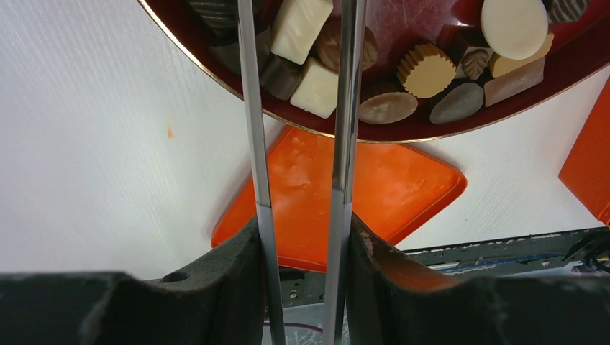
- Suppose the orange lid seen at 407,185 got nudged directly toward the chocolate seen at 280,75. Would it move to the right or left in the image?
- Left.
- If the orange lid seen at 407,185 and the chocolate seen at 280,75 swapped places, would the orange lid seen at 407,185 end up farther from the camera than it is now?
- No.
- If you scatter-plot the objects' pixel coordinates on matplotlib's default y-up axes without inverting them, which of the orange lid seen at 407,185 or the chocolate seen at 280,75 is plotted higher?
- The orange lid.
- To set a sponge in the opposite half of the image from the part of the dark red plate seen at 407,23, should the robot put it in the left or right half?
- Left.
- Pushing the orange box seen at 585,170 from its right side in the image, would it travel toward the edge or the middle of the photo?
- The middle.
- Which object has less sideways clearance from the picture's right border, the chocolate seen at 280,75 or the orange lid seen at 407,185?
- The orange lid.
